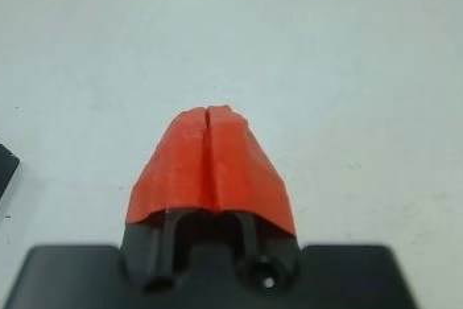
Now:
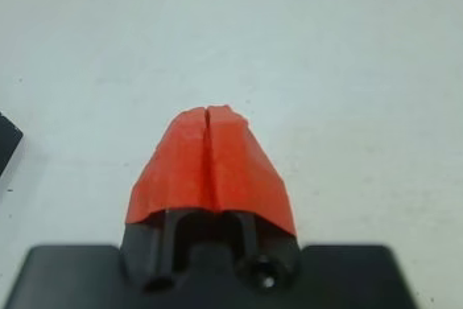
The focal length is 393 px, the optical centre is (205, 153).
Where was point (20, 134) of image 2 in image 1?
[17, 160]
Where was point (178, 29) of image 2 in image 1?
[168, 55]
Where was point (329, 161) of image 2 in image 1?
[314, 180]
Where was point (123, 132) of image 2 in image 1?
[117, 156]
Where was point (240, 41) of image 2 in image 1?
[228, 65]
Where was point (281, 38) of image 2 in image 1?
[266, 62]
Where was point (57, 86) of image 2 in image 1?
[52, 113]
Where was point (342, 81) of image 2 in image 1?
[324, 102]
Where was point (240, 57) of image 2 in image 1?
[228, 81]
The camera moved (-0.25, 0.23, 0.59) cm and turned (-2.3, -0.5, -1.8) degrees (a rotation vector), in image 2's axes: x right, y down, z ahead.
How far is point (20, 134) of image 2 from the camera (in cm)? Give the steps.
Match in image 1: (17, 160)
Lens distortion: small
Corrected for the turn = (17, 160) rotated by (2.3, 0.5, 1.8) degrees = (21, 138)
Shift in y = 138 - 134 = 4 px, too small to triangulate
Depth ≈ 19.8 cm
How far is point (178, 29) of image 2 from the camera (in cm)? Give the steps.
Match in image 1: (168, 55)
Lens distortion: small
Corrected for the turn = (168, 55) rotated by (2.3, 0.5, 1.8) degrees = (174, 37)
Shift in y = 37 - 29 = 8 px, too small to triangulate
Depth ≈ 21.2 cm
